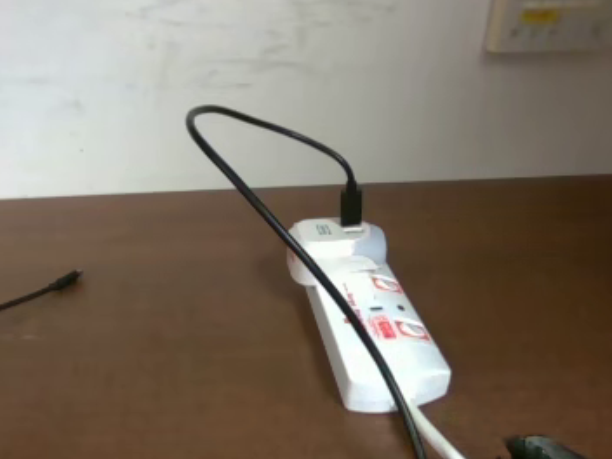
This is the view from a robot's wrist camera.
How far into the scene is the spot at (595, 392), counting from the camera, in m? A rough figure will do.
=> 0.37 m
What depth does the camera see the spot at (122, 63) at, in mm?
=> 543 mm
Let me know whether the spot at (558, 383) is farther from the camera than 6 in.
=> Yep
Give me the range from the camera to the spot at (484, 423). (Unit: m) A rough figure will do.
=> 0.34 m
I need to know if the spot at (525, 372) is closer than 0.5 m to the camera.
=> Yep
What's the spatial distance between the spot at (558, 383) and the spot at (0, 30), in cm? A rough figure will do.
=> 55 cm
